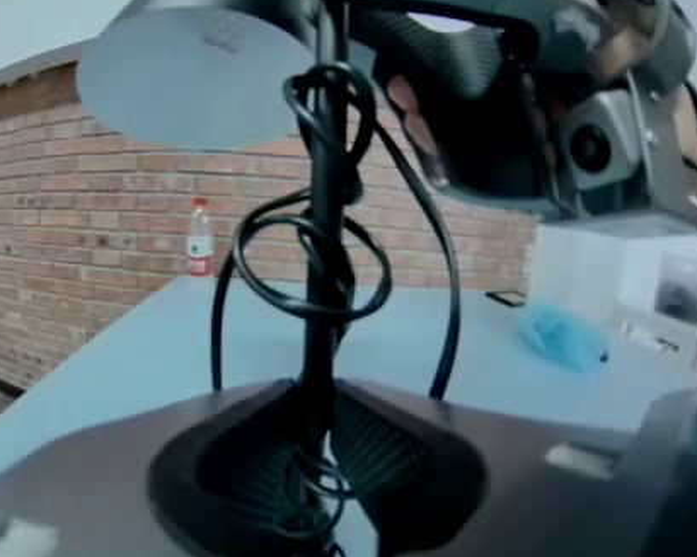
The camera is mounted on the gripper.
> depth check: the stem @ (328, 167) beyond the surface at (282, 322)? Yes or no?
No.
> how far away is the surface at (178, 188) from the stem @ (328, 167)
72.8cm.
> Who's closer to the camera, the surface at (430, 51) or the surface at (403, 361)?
The surface at (430, 51).
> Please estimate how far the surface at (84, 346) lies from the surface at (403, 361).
50.9cm.
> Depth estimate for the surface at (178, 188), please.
59.5cm.
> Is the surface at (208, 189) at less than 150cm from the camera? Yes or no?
Yes.
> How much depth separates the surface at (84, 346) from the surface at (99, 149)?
22.7cm.
